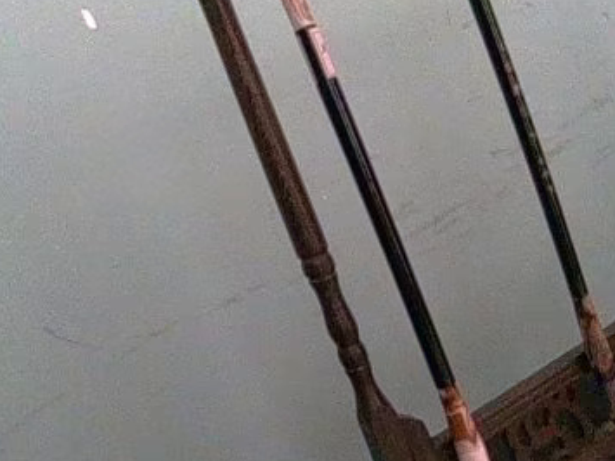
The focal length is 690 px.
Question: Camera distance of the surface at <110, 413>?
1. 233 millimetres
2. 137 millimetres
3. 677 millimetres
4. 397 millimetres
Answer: 4.

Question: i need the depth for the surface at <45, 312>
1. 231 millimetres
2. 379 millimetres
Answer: 2.

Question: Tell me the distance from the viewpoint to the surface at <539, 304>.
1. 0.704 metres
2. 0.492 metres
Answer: 2.

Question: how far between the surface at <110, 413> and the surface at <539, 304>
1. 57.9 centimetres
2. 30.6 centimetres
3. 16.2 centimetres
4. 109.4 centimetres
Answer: 2.

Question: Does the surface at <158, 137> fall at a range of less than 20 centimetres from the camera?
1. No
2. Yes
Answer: 1.

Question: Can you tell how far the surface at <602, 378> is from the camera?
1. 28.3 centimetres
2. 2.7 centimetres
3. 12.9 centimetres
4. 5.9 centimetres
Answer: 1.

